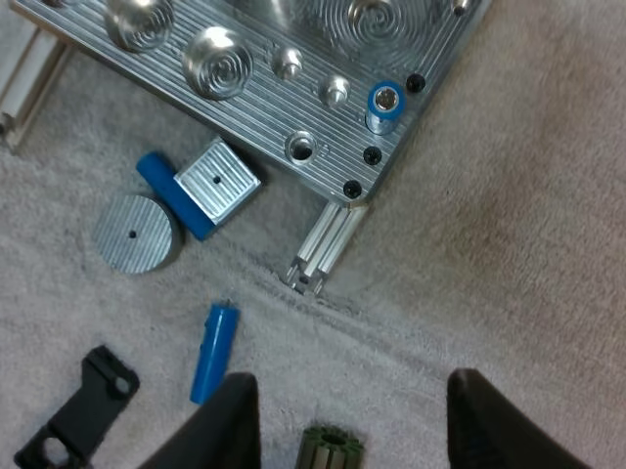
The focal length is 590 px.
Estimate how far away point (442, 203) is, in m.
0.390
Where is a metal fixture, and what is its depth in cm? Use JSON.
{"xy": [320, 251], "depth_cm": 37.4}
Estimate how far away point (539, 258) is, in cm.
38.7
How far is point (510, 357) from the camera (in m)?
0.390
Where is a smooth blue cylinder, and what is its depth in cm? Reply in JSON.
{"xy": [220, 326], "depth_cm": 38.8}
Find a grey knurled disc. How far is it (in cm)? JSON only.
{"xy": [135, 234], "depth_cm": 37.5}
